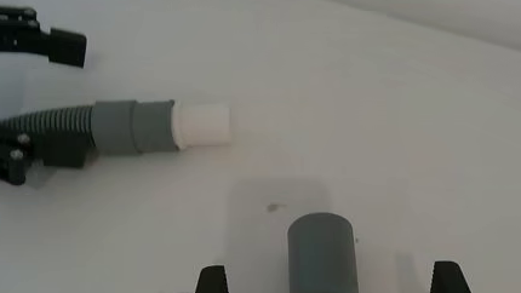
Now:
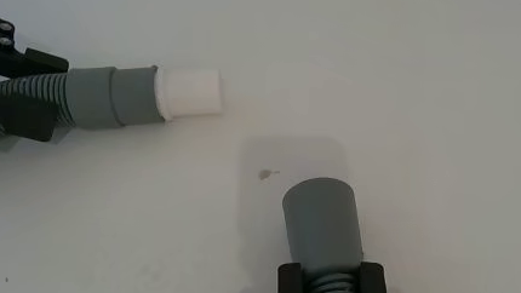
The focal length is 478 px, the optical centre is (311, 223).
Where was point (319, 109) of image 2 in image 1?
[324, 147]
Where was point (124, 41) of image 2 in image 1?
[143, 75]
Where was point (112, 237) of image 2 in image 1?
[124, 260]
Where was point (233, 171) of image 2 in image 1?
[242, 202]
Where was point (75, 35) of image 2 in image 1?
[97, 68]
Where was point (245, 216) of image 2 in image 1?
[252, 244]
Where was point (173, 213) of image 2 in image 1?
[184, 239]
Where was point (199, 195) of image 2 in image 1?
[209, 223]
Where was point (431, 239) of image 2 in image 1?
[427, 273]
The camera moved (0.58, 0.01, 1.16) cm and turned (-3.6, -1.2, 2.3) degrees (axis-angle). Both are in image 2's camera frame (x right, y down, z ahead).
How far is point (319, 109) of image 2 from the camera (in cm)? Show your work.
In image 1: (324, 147)
Lens distortion: small
Without the rotation = (324, 147) rotated by (3.6, 1.2, -2.3) degrees = (331, 115)
Disparity in x = 331 - 319 = 12 px
Pixels from centre = 331 - 311 = 20 px
Depth = (focal length * move right - pixels from centre * move ahead) / disparity = (478 * 0.58 - 20 * 1.16) / 12 = (277.24 - 23.2) / 12 = 254.04 / 12 = 21.2 cm
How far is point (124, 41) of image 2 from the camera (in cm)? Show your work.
In image 1: (143, 75)
Lens distortion: small
Without the rotation = (143, 75) rotated by (3.6, 1.2, -2.3) degrees = (144, 49)
Disparity in x = 144 - 124 = 20 px
Pixels from centre = 144 - 311 = -167 px
Depth = (focal length * move right - pixels from centre * move ahead) / disparity = (478 * 0.58 - (-167) * 1.16) / 20 = (277.24 - (-193.72)) / 20 = 470.96 / 20 = 23.5 cm
